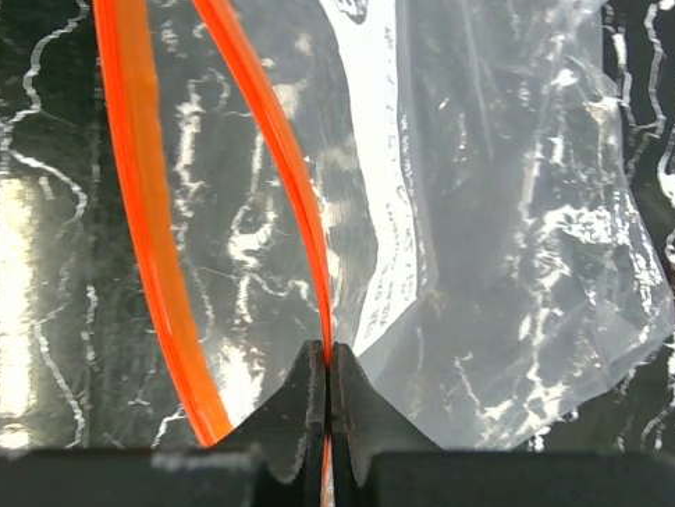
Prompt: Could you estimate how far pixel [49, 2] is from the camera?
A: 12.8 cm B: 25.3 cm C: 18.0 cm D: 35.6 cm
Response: B

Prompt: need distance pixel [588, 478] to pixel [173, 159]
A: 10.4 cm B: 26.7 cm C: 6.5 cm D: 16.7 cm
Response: B

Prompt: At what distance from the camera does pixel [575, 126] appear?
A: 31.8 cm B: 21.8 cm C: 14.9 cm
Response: A

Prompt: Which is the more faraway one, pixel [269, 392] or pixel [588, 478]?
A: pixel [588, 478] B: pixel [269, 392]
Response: B

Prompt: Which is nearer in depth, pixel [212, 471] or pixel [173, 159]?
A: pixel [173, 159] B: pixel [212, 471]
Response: B

